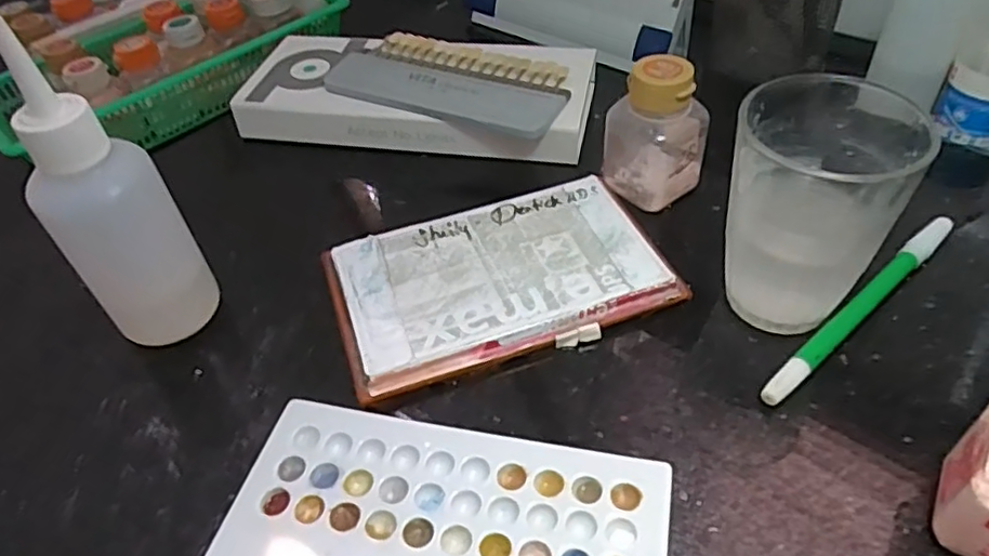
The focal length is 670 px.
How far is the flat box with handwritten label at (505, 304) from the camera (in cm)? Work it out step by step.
Edge pixels: (341, 342), (657, 248)
Physical size parallel to the image plane ≈ 15.7 cm
Apparent size = √((657 − 341)² + (342 − 248)²) = 330 px
Depth = focal length × physical size ÷ apparent size = 670 × 15.7 ÷ 330 = 31.9 cm
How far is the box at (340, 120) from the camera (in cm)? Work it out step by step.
Edge pixels: (234, 95), (589, 113)
Physical size parallel to the image plane ≈ 22.1 cm
Apparent size = √((589 − 234)² + (113 − 95)²) = 355 px
Depth = focal length × physical size ÷ apparent size = 670 × 22.1 ÷ 355 = 41.7 cm
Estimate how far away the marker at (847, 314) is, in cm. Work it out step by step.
Edge pixels: (762, 403), (950, 218)
Physical size parallel to the image plane ≈ 11.6 cm
Apparent size = √((950 − 762)² + (403 − 218)²) = 264 px
Depth = focal length × physical size ÷ apparent size = 670 × 11.6 ÷ 264 = 29.4 cm
